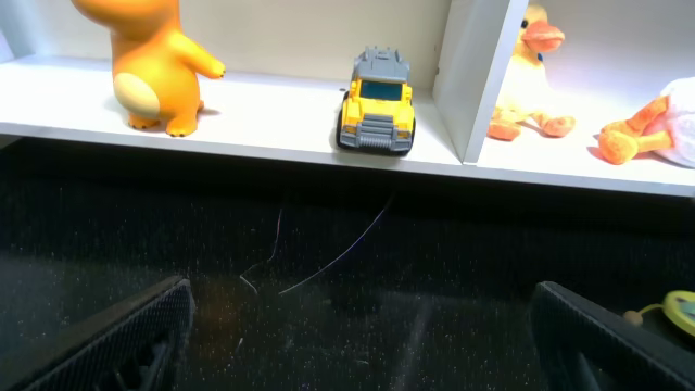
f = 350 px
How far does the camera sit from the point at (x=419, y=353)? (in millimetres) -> 252 millimetres
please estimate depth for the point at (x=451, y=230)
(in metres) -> 0.373 metres
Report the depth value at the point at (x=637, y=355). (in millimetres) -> 62 millimetres
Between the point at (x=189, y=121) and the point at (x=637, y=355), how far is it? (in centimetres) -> 31.0 centimetres
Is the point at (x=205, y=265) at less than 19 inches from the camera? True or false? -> true
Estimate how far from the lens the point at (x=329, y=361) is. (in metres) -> 0.242 metres
